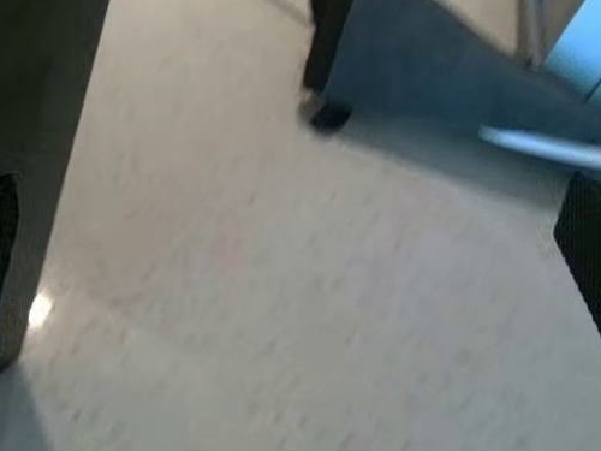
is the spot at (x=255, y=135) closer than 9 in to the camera No
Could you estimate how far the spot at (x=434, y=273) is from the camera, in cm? 27.9 cm
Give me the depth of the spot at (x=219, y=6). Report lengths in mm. 345 mm
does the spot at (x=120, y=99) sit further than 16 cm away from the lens Yes
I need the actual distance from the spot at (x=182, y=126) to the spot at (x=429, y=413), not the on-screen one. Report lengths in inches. 5.1 in
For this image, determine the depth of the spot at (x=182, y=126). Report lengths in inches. 11.0 in
